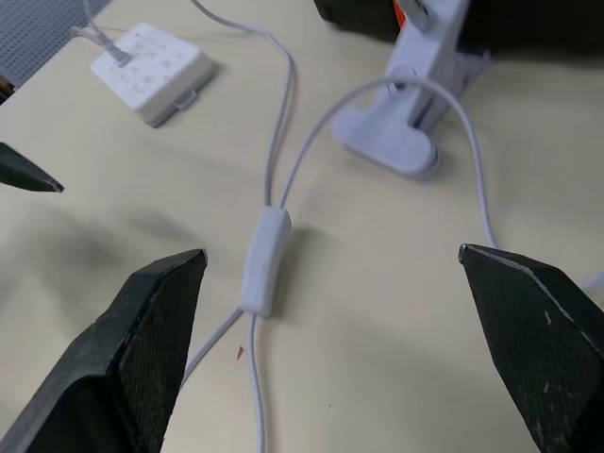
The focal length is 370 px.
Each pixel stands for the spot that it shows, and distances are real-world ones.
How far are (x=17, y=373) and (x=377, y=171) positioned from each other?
284 mm

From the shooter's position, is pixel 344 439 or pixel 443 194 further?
pixel 443 194

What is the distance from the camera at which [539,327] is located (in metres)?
0.069

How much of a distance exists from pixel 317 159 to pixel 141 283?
197 millimetres

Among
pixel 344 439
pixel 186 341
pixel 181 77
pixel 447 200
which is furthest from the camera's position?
pixel 181 77

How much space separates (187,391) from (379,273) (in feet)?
0.404

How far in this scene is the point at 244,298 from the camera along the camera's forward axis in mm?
205

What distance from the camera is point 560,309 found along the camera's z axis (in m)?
0.065

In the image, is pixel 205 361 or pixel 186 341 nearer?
pixel 186 341

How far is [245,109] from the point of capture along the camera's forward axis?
317 millimetres

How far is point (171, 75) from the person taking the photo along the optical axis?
0.340 metres

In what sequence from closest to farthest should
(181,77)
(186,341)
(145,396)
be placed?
(145,396) < (186,341) < (181,77)

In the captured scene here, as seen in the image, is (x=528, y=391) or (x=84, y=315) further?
(x=84, y=315)

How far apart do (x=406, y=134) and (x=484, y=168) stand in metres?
0.048

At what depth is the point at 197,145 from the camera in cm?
31.6

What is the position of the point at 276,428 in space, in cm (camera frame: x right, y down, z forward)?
(-1.0, 9.7, 17.7)

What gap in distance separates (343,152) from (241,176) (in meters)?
0.078

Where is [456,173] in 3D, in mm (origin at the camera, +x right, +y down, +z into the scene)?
(91, -30, 212)

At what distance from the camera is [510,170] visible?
0.201 m

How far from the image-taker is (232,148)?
29.7 centimetres

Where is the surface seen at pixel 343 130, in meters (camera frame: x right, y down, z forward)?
(0.031, -0.063, 0.244)

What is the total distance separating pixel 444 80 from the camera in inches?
8.62

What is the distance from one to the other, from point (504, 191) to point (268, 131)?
0.563 ft
